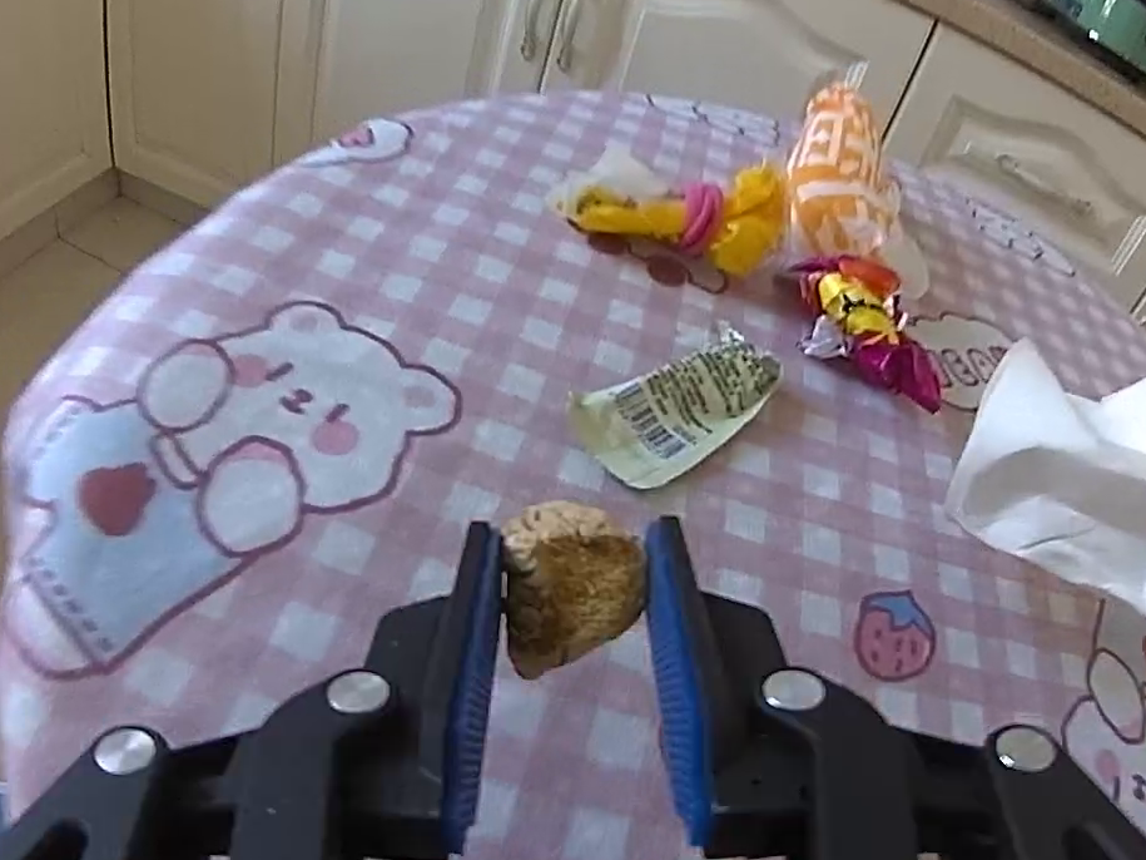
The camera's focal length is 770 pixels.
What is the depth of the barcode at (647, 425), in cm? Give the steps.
Physical size ≈ 2.5 cm
Edge pixels: (622, 389), (671, 459)
Apparent size = √((671 - 622)² + (459 - 389)²) = 85 px
Distance from the camera = focal length · physical size / apparent size = 770 · 2.5 / 85 = 22.6 cm
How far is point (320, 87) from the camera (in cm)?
102.3
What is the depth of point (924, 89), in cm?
75.4
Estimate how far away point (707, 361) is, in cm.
23.8
